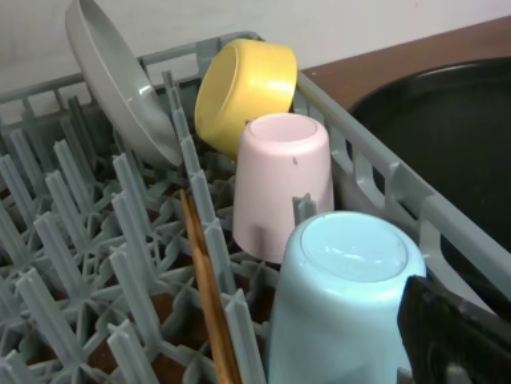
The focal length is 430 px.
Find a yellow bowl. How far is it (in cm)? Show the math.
Pixel: (247, 89)
Endpoints: (226, 154), (263, 42)
Size in the image = √((263 − 226)² + (154 − 42)²) = 118 px
Actual size ≈ 10.3 cm
Depth = focal length × actual size ÷ size in the image = 430 × 10.3 ÷ 118 = 37.5 cm
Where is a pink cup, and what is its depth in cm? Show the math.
Pixel: (286, 153)
Endpoints: (235, 184), (332, 191)
Size in the image = √((332 − 235)² + (191 − 184)²) = 97 px
Actual size ≈ 6.3 cm
Depth = focal length × actual size ÷ size in the image = 430 × 6.3 ÷ 97 = 27.9 cm
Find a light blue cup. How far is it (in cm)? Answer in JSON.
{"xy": [353, 257], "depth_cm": 17.7}
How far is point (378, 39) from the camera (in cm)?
63.0
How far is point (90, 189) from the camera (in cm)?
43.9
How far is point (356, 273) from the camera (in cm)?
17.0
